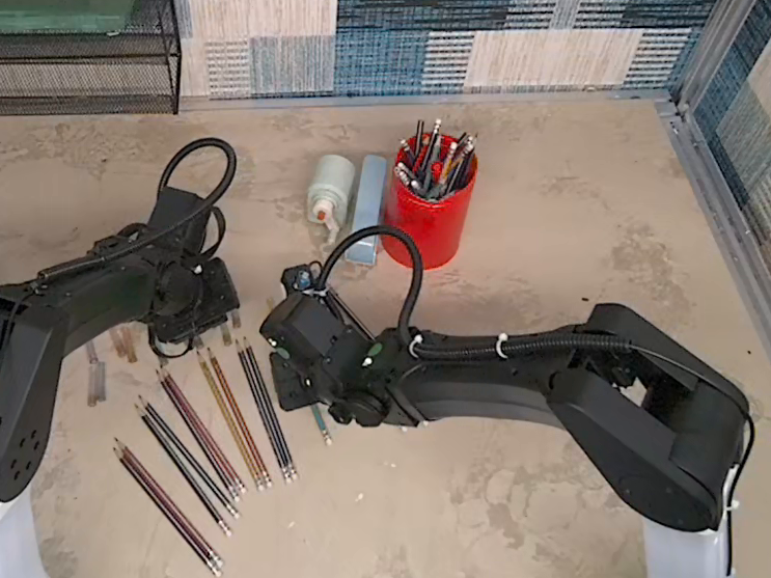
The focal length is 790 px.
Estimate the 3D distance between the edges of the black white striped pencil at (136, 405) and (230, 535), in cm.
18.0
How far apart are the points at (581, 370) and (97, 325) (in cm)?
36.5
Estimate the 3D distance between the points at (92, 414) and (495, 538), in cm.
46.8
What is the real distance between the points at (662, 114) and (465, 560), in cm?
76.7
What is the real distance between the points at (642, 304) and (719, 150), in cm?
33.7
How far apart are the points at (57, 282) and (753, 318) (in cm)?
87.3
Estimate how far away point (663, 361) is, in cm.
50.1
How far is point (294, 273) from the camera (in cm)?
86.7
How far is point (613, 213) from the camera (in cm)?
109.4
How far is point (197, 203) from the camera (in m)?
0.83
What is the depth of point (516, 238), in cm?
106.5
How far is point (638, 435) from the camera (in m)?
0.50
